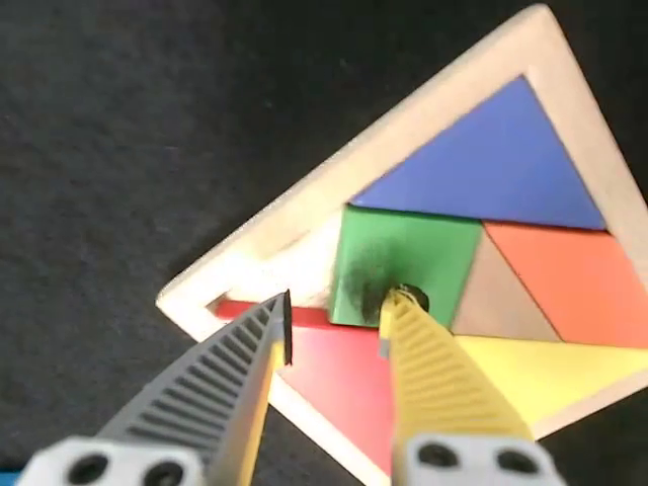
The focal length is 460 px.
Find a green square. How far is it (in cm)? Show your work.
Pixel: (410, 254)
Opposite edges: (335, 263), (468, 279)
Size in pixels = sqrt((468 - 335)**2 + (279 - 263)**2) = 134 px
True size ~ 3.6 cm
Distance = focal length * true size / size in pixels = 460 * 3.6 / 134 = 12.4 cm
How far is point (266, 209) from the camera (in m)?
0.115
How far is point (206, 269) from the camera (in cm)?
12.0
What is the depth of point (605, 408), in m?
0.152
